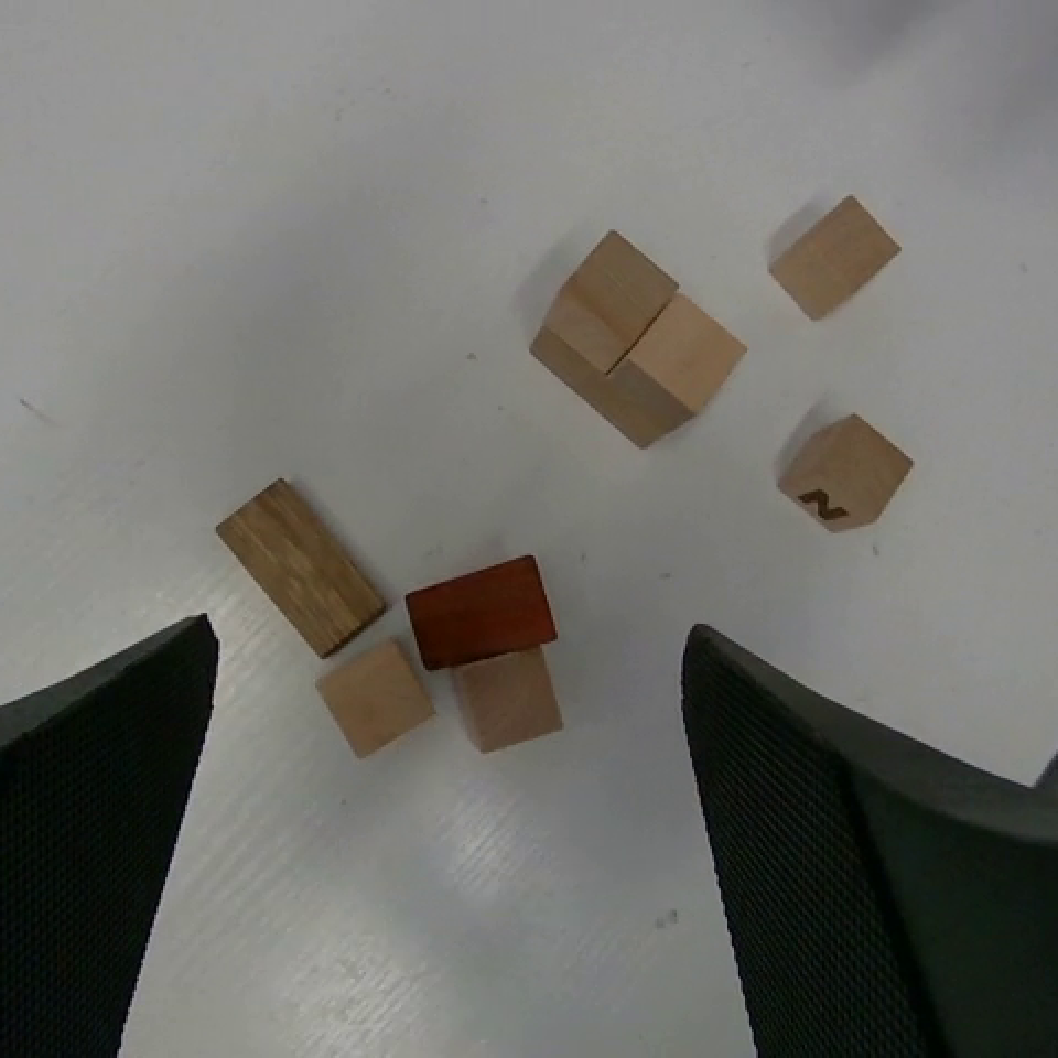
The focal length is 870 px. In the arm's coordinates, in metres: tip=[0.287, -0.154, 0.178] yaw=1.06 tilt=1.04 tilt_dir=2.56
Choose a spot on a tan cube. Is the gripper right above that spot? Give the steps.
Tan cube: pixel (375, 695)
Where the gripper would land: (411, 654)
Offset right in the image ≈ -0.012 m
Offset up in the image ≈ -0.014 m
Image right, in the arm's axes = (cos(yaw), sin(yaw)) = (cos(1.06), sin(1.06)) = (0.489, 0.872)
Image up, in the arm's axes = (-sin(yaw), cos(yaw)) = (-0.872, 0.489)
Move = offset right · image right + offset up · image up = -0.012 · (0.489, 0.872) + (-0.014) · (-0.872, 0.489) = (0.006, -0.017) m
Goal = tip + move = (0.287, -0.154) + (0.006, -0.017) = (0.293, -0.171) m
Distance to move = √(0.006² + (-0.017)²) = 0.018 m
Lined up (within 0.02 m)? 0.018 < 0.02, so yes
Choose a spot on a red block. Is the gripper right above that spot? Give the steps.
Red block: pixel (483, 616)
Where the gripper would land: (411, 654)
Offset right in the image ≈ 0.024 m
Offset up in the image ≈ 0.013 m
Image right, in the arm's axes = (cos(yaw), sin(yaw)) = (cos(1.06), sin(1.06)) = (0.489, 0.872)
Image up, in the arm's axes = (-sin(yaw), cos(yaw)) = (-0.872, 0.489)
Move = offset right · image right + offset up · image up = 0.024 · (0.489, 0.872) + 0.013 · (-0.872, 0.489) = (0.000, 0.027) m
Goal = tip + move = (0.287, -0.154) + (0.000, 0.027) = (0.287, -0.127) m
Distance to move = √(0.000² + 0.027²) = 0.027 m
Lined up (within 0.02 m)? 0.027 ≥ 0.02, so no
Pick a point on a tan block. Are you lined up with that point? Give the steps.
Tan block: pixel (845, 474)
Where the gripper would land: (411, 654)
Offset right in the image ≈ 0.157 m
Offset up in the image ≈ 0.066 m
Image right, in the arm's axes = (cos(yaw), sin(yaw)) = (cos(1.06), sin(1.06)) = (0.489, 0.872)
Image up, in the arm's axes = (-sin(yaw), cos(yaw)) = (-0.872, 0.489)
Move = offset right · image right + offset up · image up = 0.157 · (0.489, 0.872) + 0.066 · (-0.872, 0.489) = (0.019, 0.169) m
Goal = tip + move = (0.287, -0.154) + (0.019, 0.169) = (0.306, 0.015) m
Distance to move = √(0.019² + 0.169²) = 0.170 m
Lined up (within 0.02 m)? 0.170 ≥ 0.02, so no
